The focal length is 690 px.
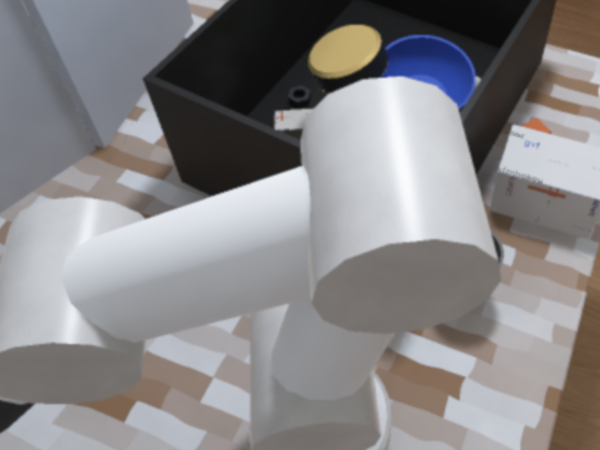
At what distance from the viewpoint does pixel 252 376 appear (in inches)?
21.31

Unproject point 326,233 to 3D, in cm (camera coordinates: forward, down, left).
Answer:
(33.2, 0.4, -1.3)

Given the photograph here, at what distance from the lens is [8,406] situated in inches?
20.46

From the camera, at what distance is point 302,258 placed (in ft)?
1.197

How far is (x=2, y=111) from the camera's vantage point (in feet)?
2.479

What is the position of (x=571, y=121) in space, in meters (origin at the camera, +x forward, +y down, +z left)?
(0.832, -0.130, -0.345)

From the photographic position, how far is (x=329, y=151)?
351 millimetres

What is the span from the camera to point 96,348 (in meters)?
0.444

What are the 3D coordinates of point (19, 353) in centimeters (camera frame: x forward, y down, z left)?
(44.1, 7.1, 15.8)

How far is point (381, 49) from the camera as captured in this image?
72.1 centimetres

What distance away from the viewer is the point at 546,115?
841 millimetres

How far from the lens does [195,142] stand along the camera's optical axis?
0.739m
